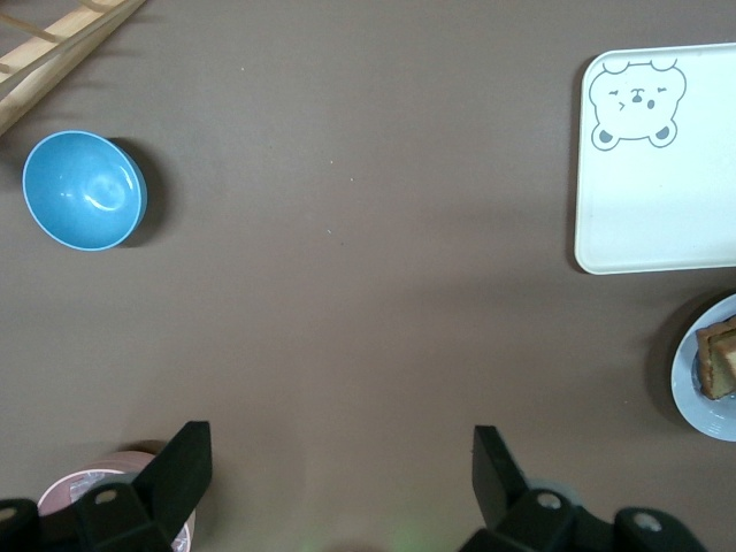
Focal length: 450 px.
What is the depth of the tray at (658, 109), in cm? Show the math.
Actual size ≈ 27.1 cm
Opposite edges: (655, 48), (655, 270)
Size in the image = 270 − 48 = 222 px
Distance = focal length × actual size ÷ size in the image = 450 × 27.1 ÷ 222 = 54.9 cm
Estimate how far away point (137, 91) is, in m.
0.534
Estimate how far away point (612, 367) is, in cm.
61.7
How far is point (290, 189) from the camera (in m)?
0.561
